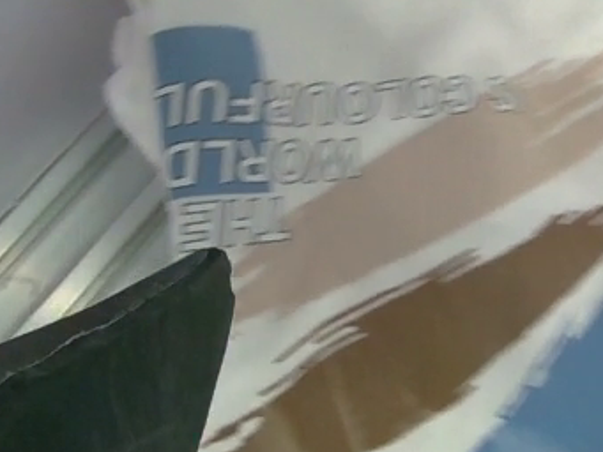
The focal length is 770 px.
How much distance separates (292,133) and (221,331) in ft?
0.389

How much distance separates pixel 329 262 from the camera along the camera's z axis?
0.859ft

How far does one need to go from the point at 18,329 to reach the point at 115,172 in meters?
0.075

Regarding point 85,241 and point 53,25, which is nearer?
point 53,25

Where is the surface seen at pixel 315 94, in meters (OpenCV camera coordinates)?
(0.005, -0.044, 0.259)

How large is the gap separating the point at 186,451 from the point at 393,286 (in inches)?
5.51

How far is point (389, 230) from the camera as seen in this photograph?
26.5 cm

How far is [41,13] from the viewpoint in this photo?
262mm

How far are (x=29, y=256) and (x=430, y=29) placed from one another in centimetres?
19.6

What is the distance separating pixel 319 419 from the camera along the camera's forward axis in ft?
0.850

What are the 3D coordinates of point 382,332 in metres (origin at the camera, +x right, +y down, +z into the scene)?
(0.027, 0.036, 0.262)

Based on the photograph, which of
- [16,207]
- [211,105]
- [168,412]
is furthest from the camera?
[16,207]

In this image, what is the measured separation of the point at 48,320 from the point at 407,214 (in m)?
0.168

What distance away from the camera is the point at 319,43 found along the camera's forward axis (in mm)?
258

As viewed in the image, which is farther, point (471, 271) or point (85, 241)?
point (85, 241)

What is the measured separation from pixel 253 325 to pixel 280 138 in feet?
0.200

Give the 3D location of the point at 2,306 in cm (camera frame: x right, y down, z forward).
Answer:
(-12.0, 3.2, 34.9)

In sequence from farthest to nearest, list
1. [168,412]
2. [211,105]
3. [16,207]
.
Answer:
[16,207], [211,105], [168,412]

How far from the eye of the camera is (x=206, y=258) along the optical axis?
14.3 cm

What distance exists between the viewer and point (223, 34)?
0.821 ft

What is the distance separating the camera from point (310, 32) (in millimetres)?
258

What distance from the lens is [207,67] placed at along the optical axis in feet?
0.817

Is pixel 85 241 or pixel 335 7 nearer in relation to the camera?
pixel 335 7
